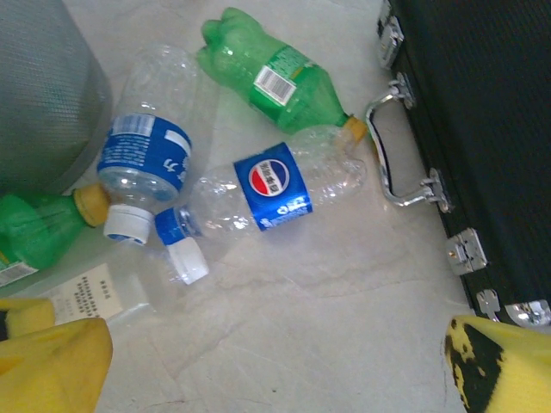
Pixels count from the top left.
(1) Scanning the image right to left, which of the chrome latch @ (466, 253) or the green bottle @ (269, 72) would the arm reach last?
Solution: the green bottle
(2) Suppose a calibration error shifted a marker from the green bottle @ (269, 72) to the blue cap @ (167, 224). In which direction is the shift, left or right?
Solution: left
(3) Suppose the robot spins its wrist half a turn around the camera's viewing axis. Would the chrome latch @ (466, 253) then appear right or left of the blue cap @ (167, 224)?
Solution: left
